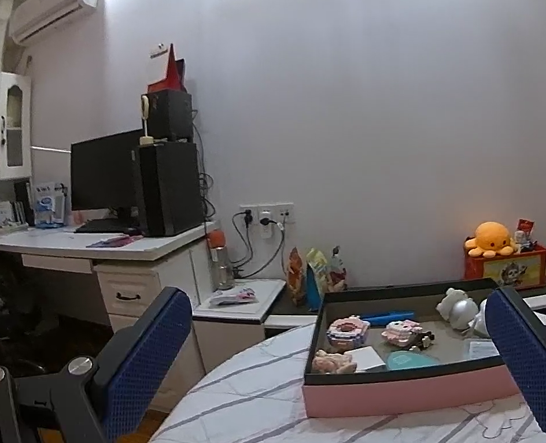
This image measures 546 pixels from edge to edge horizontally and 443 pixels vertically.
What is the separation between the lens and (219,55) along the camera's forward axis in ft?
5.043

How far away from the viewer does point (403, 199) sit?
4.668 feet

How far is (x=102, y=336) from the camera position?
203.6cm

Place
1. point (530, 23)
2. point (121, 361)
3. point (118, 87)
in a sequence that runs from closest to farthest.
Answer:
point (121, 361) < point (530, 23) < point (118, 87)

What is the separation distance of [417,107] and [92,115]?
5.676 feet

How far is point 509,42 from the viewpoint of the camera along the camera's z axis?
1.157 metres

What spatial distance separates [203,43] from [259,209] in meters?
0.847

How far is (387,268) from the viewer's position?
1488mm

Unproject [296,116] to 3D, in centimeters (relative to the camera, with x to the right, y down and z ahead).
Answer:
(9.4, -45.0, 148.6)

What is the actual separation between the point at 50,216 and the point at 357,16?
2072 mm

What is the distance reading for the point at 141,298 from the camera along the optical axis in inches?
47.81

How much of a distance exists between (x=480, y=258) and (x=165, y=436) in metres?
1.239

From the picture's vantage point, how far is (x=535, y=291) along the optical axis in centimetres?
108.7

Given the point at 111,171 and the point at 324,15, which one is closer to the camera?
the point at 324,15

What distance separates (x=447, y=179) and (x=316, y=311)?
0.766 m

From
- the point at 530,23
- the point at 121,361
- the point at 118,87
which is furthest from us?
the point at 118,87

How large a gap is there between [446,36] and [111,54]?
1755 mm

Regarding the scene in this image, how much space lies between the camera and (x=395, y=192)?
1427mm

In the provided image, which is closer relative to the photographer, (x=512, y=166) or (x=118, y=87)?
(x=512, y=166)

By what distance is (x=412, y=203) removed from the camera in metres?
1.416

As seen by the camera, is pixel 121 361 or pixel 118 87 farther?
pixel 118 87

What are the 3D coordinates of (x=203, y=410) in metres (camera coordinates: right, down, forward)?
(-0.088, 0.220, 0.369)

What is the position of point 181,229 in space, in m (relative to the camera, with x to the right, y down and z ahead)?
(-0.376, 0.037, 1.438)
